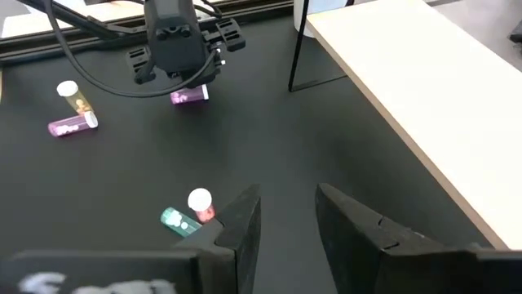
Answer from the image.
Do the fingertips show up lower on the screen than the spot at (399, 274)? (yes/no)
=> no
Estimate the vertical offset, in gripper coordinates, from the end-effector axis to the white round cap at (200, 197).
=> 10.8 cm down
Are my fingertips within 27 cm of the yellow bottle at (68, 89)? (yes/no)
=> no
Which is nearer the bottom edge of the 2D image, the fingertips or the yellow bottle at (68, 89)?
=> the fingertips
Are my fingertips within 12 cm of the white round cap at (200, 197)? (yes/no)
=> no
